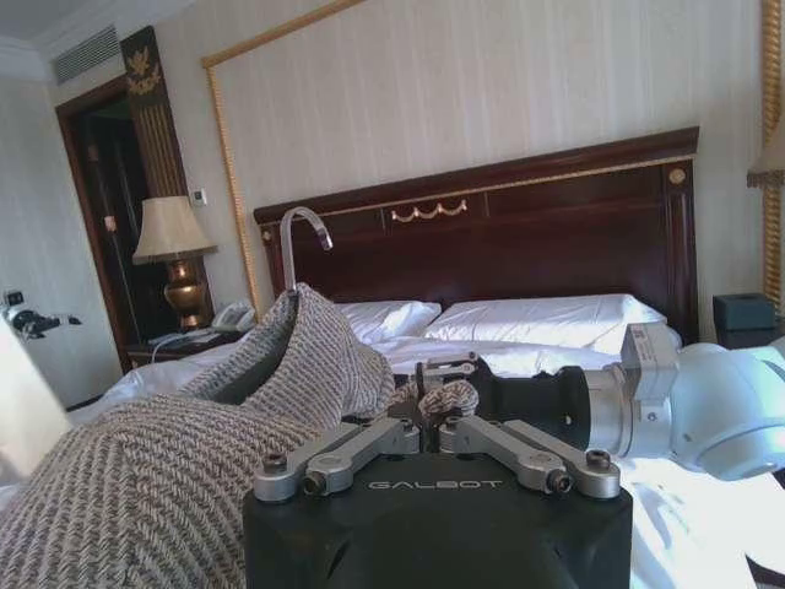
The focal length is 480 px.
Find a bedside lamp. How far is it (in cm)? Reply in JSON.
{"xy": [173, 238], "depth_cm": 249.8}
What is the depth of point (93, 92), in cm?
303.5
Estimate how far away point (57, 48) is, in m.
3.10
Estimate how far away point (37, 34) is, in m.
3.08
